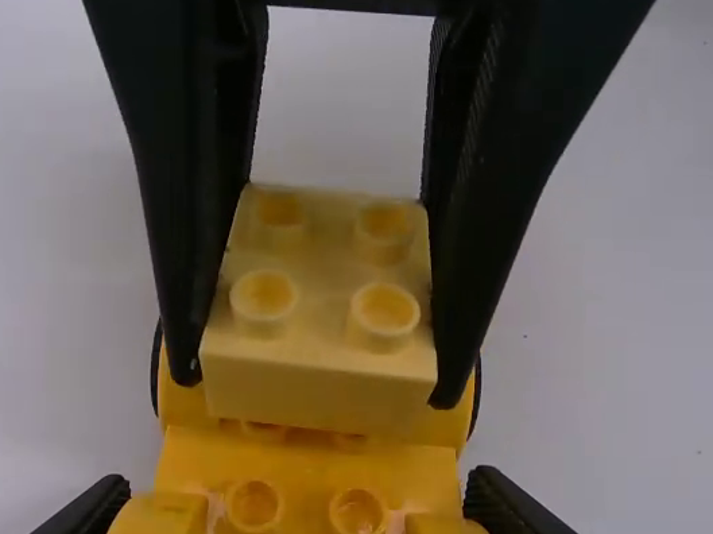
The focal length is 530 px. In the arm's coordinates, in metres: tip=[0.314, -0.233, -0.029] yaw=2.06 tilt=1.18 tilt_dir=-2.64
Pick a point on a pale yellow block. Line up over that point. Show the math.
Pale yellow block: pixel (317, 306)
Where the gripper would land: (297, 500)
Offset right in the picture ≈ 0.004 m
Offset up in the picture ≈ 0.012 m
Picture right, in the arm's axes = (cos(yaw), sin(yaw)) = (cos(2.06), sin(2.06)) = (-0.470, 0.883)
Picture up, in the arm's axes = (-sin(yaw), cos(yaw)) = (-0.883, -0.470)
Move = offset right × picture right + offset up × picture up = 0.004 × (-0.470, 0.883) + 0.012 × (-0.883, -0.470) = (-0.012, -0.002) m
Target = tip + move = (0.314, -0.233) + (-0.012, -0.002) = (0.302, -0.235) m
Distance to move = √((-0.012)² + (-0.002)²) = 0.012 m
Already lined up (within 0.02 m)? 0.012 < 0.02, so yes
